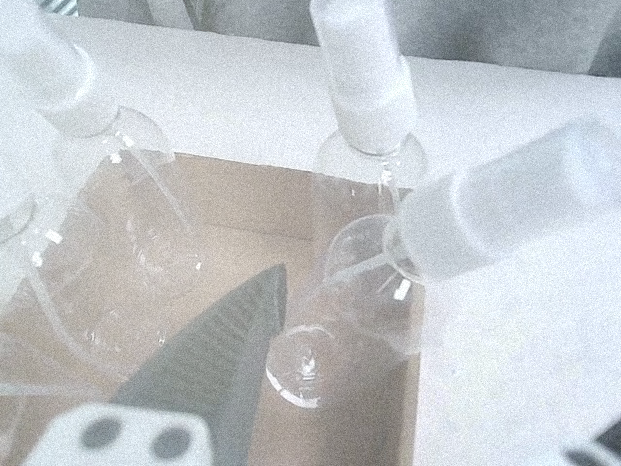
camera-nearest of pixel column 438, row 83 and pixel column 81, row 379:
pixel column 81, row 379
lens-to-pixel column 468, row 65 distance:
347mm
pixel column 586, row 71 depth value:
318mm
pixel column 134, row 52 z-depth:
365mm
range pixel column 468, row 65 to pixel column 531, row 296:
204mm
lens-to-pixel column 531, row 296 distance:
228mm
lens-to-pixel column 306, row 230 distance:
239mm
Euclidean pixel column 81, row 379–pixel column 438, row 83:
302mm
